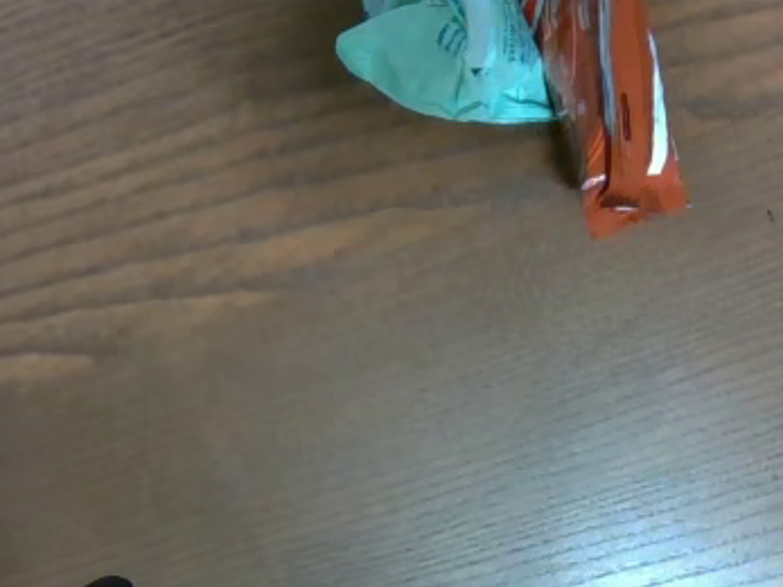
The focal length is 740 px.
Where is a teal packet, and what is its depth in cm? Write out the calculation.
Pixel: (441, 48)
Edges: (339, 39), (533, 39)
Span in pixels = 533 − 339 = 194 px
Actual span ≈ 6.4 cm
Depth = focal length × actual span / span in pixels = 740 × 6.4 / 194 = 24.4 cm
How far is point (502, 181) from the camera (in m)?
0.266
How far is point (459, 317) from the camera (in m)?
0.270
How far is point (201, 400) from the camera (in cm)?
27.7
